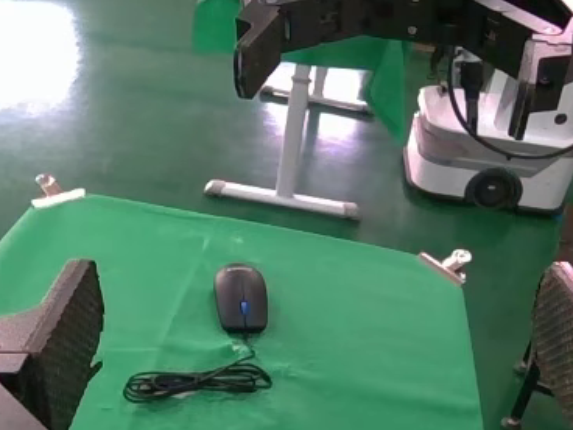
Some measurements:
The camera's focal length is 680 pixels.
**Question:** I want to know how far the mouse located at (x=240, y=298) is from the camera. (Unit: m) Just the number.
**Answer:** 0.742

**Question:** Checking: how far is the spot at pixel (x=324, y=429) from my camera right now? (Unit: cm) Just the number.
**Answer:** 61.3

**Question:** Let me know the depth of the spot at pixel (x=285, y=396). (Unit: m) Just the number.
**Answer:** 0.644

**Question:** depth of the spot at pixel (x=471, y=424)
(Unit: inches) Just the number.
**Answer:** 24.9

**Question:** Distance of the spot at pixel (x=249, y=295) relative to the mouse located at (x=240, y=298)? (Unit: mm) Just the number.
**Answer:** 11

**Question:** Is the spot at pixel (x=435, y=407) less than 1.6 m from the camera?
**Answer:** yes

